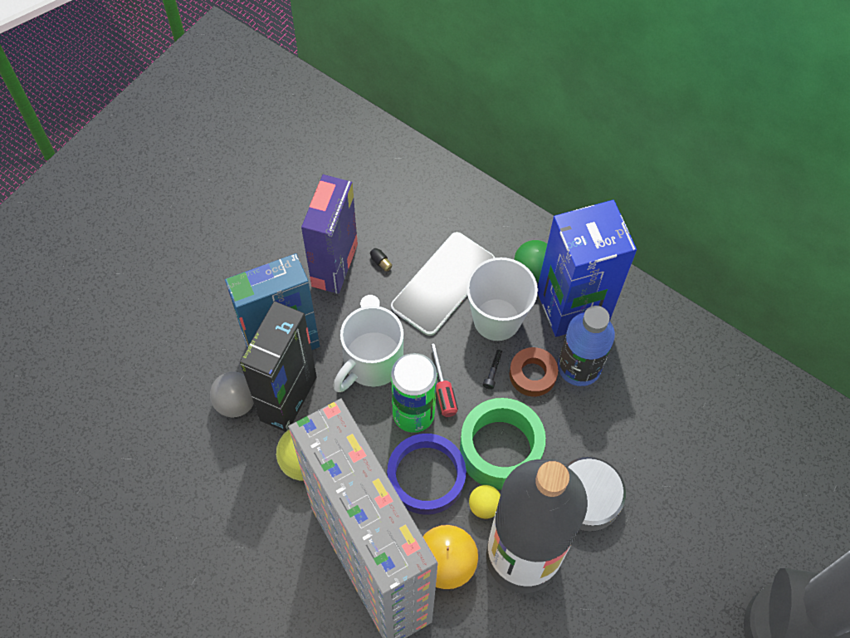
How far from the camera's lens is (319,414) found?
3.523 feet

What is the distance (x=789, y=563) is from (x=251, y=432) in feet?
2.215

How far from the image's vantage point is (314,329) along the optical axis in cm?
137.6

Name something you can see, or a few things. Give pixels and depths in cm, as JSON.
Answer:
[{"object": "plug", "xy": [380, 259], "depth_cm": 146.7}, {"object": "bottle", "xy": [586, 346], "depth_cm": 131.4}]

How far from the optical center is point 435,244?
4.915ft

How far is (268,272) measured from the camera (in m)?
1.266

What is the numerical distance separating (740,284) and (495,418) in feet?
1.743

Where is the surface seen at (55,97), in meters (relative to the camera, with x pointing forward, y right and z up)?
(2.651, -0.896, 0.536)

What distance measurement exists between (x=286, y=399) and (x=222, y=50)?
61.3 cm

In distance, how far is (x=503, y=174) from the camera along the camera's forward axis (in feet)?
6.141

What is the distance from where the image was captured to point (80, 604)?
1.280 meters

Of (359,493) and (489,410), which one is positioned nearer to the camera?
(359,493)

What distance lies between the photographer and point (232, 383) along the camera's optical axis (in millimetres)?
1344

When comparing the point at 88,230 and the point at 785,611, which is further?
the point at 88,230

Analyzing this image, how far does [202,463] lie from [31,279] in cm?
35.9

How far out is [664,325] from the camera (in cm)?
144.9

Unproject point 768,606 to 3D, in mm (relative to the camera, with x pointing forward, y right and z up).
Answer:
(1255, 394, -329)
